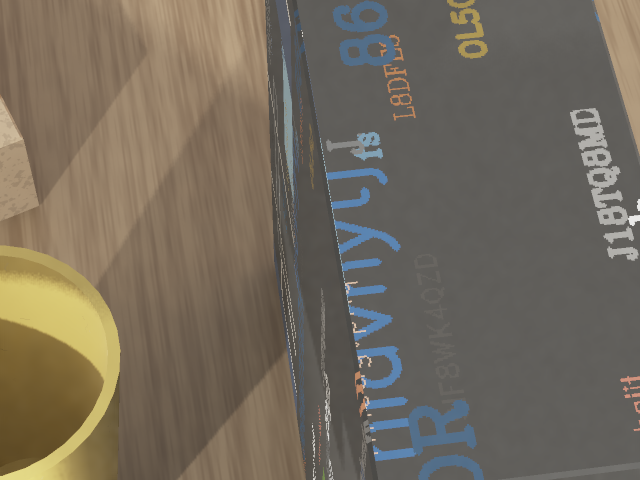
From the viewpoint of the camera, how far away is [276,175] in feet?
1.573

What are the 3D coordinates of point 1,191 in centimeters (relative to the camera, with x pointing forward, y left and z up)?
(54.3, 10.0, 1.5)

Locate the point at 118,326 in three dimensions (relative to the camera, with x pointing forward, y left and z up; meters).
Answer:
(0.534, 0.063, -0.027)

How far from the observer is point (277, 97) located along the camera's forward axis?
1.430 feet

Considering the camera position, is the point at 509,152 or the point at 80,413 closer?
the point at 509,152

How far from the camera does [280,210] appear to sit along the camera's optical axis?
479 mm

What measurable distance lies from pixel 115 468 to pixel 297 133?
0.122 metres

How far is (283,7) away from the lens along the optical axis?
379 mm

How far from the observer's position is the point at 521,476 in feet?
0.960

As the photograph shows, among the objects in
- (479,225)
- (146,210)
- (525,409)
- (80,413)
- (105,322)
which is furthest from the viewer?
(146,210)

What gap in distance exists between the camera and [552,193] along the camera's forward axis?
32.5cm

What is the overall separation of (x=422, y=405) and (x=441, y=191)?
0.150 ft

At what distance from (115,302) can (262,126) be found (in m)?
0.082

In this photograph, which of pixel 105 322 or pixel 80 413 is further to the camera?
pixel 80 413

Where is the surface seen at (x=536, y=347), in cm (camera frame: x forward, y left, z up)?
(30.7, -3.9, -1.9)

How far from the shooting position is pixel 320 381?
0.396 m

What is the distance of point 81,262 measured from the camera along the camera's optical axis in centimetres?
54.7

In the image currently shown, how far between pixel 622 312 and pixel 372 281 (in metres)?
0.046

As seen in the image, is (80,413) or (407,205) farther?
(80,413)

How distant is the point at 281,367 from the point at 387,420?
229 millimetres

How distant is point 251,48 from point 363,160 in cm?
27.3

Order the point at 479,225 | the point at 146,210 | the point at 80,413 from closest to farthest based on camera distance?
the point at 479,225 → the point at 80,413 → the point at 146,210

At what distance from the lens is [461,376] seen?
30.3cm
